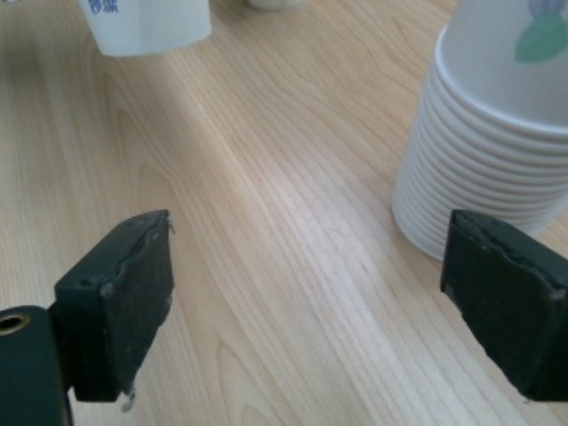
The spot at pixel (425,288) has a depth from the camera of 19 cm.
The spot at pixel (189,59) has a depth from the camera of 30 cm.
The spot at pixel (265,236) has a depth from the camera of 21 cm.
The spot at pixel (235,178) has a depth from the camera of 24 cm.
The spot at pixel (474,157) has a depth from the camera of 14 cm.
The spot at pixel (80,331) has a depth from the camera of 6 cm.
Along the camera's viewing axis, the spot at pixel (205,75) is 29 cm out.
